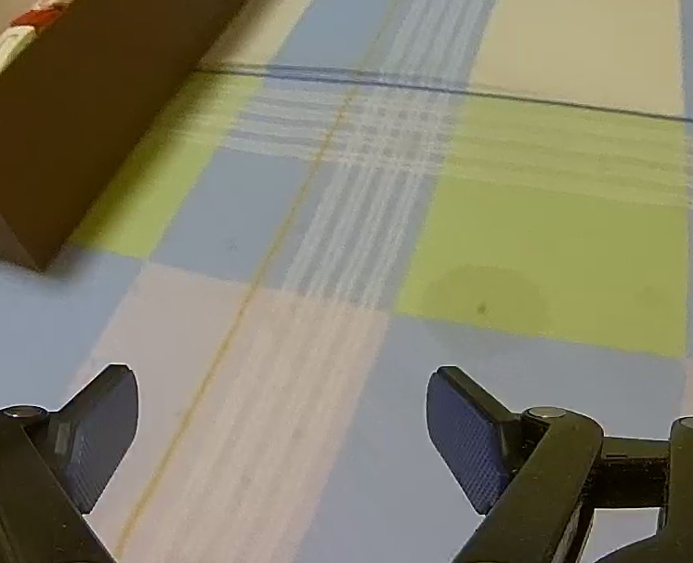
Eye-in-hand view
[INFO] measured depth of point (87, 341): 36.4 centimeters.
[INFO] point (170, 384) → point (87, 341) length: 6.0 centimeters.
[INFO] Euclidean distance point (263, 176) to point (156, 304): 10.7 centimeters.
